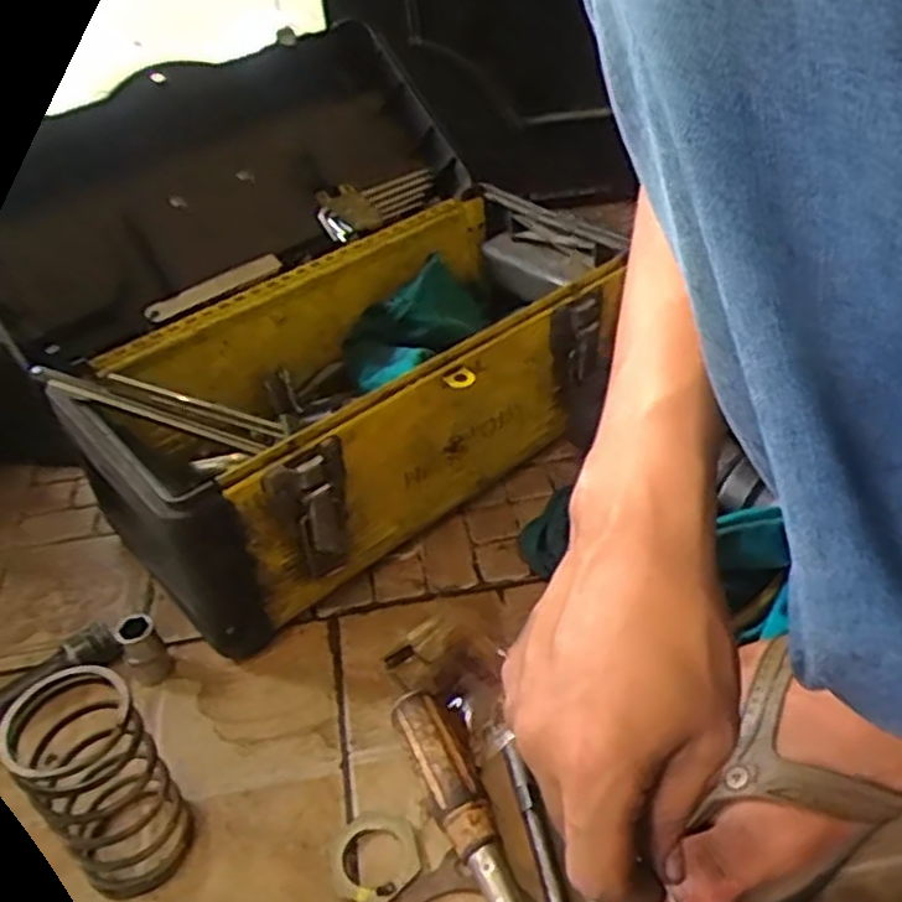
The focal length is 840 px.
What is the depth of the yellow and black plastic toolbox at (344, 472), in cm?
56.3
